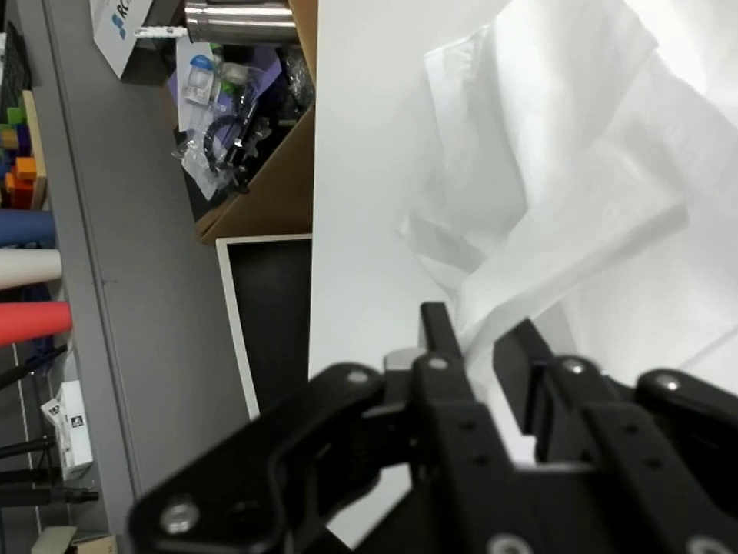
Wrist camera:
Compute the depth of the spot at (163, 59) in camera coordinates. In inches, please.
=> 54
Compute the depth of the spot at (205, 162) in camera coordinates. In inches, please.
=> 48
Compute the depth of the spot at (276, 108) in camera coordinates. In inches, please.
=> 44
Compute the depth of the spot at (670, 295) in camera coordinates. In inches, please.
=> 10
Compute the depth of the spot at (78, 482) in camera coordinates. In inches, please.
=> 45
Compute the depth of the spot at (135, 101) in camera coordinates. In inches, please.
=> 53
